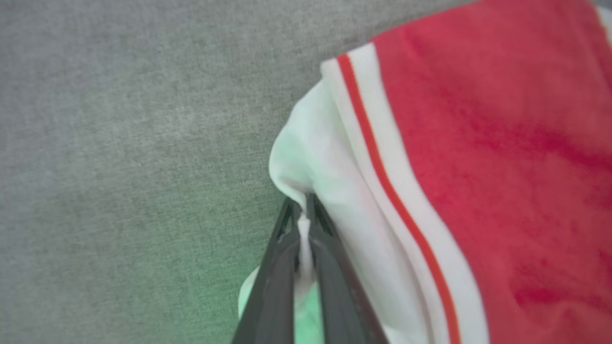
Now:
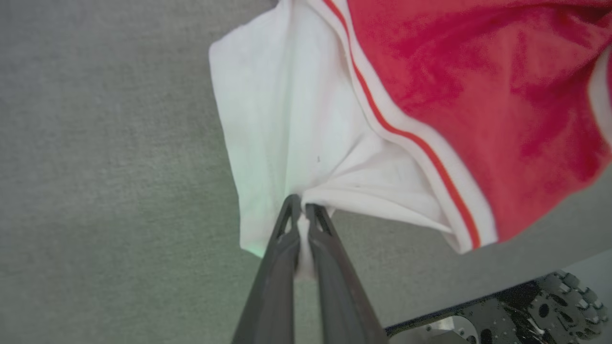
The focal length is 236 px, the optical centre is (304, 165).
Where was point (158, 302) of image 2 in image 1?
out of view
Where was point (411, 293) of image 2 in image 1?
out of view
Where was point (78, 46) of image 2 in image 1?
[93, 277]
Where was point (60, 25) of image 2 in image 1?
[66, 245]
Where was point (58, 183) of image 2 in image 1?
out of view
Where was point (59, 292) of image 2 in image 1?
out of view
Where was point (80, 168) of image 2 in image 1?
out of view
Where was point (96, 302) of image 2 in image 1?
out of view
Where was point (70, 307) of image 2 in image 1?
out of view
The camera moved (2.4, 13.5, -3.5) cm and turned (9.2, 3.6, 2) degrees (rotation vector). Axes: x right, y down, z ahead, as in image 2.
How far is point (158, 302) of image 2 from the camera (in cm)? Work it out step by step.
In image 1: out of view, so can't triangulate
Estimated depth: about 12.1 cm
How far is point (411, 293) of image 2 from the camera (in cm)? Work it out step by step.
In image 1: out of view, so can't triangulate
Estimated depth: about 14.2 cm
